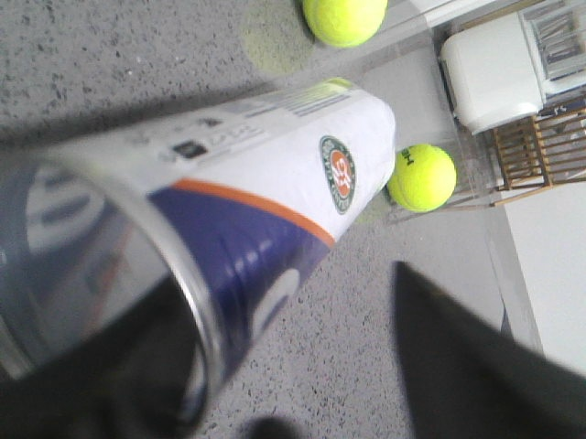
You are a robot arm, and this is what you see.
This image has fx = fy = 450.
Relative to the camera, the spot at pixel x=207, y=201 sits at a depth of 106 mm.
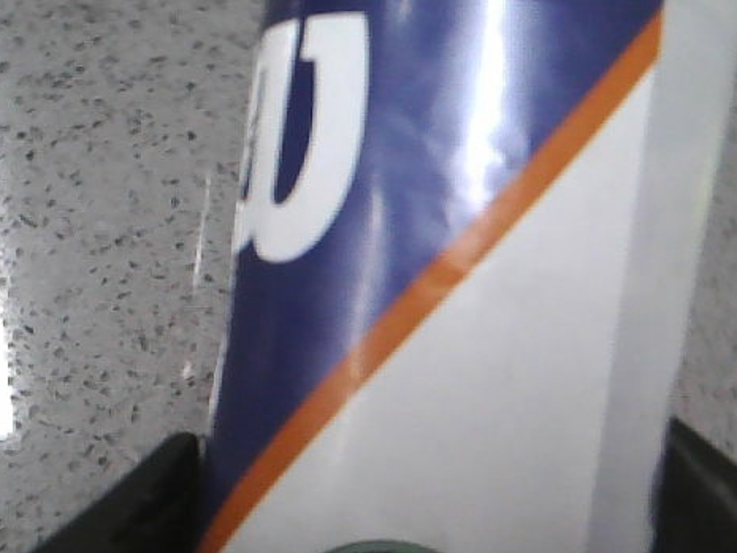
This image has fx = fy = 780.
Relative to the camera, the spot at pixel x=504, y=160 sits at a depth of 80 mm.
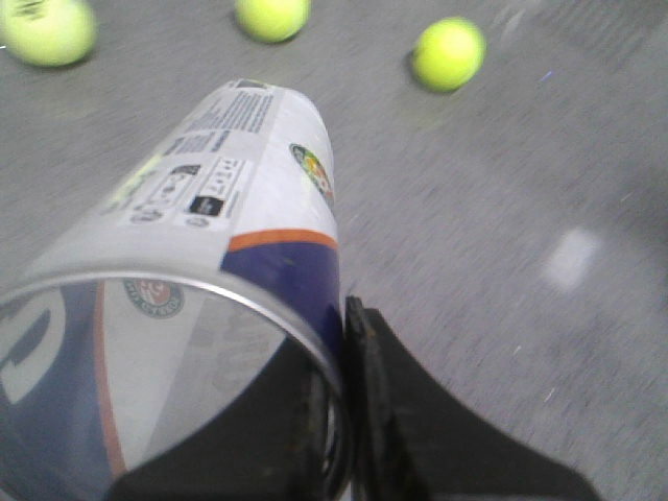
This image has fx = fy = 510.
Relative to the camera, the spot at pixel x=606, y=326 sits at a depth of 406 mm.
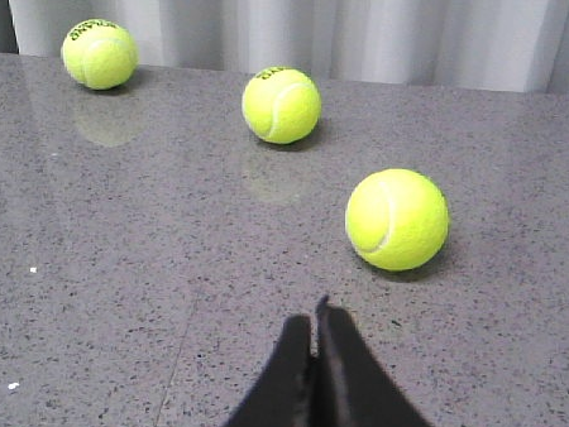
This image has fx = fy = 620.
Relative to the camera, the spot at pixel x=191, y=121 sits at a depth of 578 mm.
